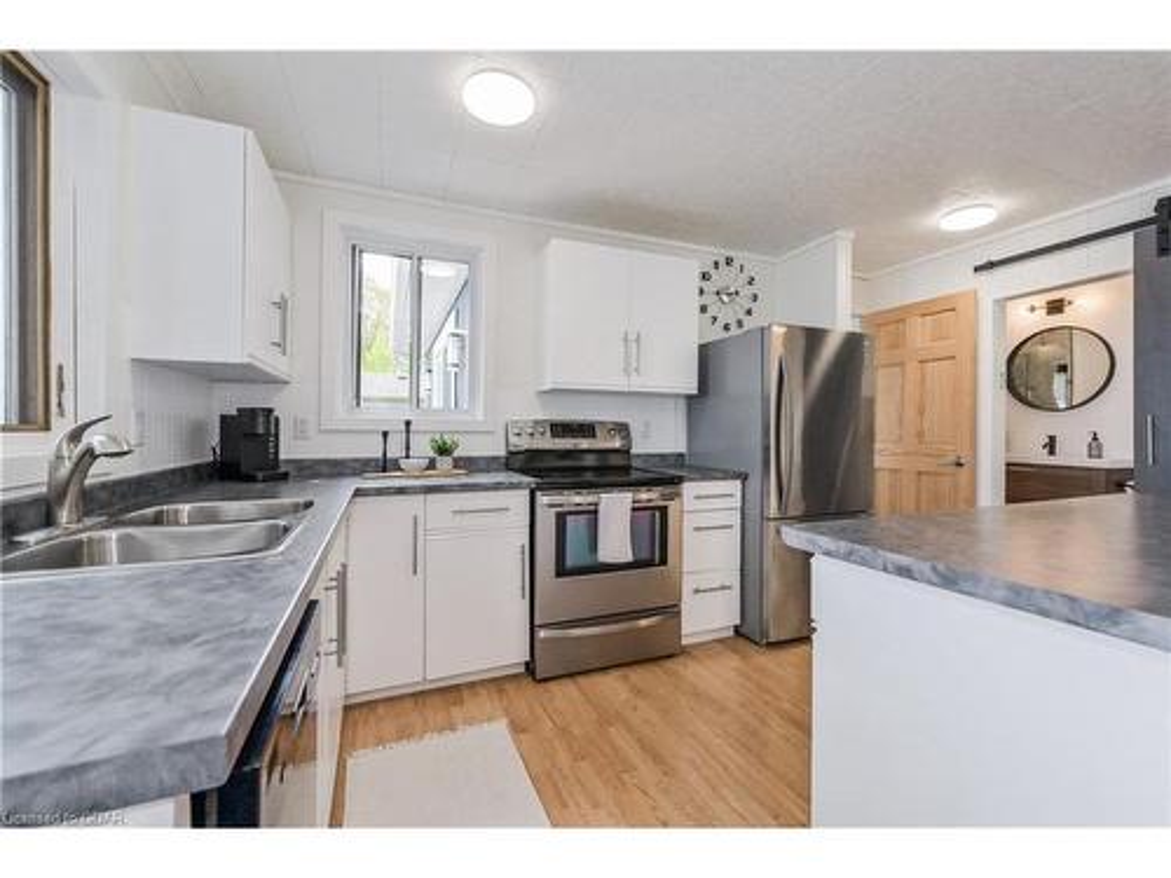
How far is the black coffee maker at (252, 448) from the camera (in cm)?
217.0
